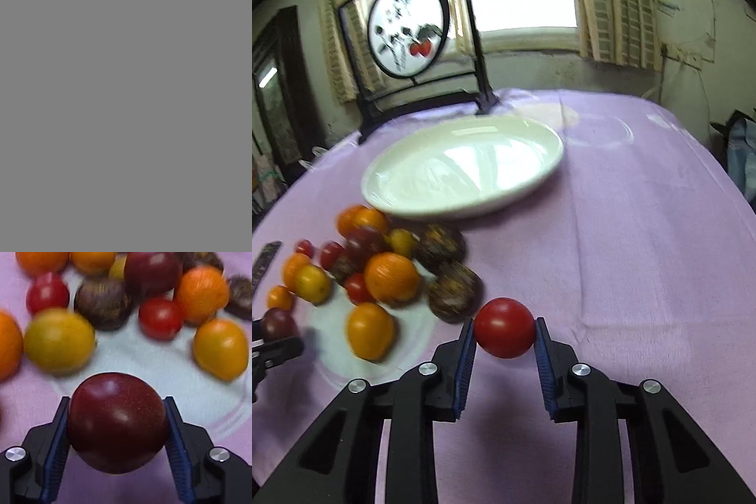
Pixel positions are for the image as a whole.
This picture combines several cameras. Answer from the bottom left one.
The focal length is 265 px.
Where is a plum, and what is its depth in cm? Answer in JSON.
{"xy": [116, 422], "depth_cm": 9.3}
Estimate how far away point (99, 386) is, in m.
0.100
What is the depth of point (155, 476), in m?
0.132
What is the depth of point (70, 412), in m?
0.100
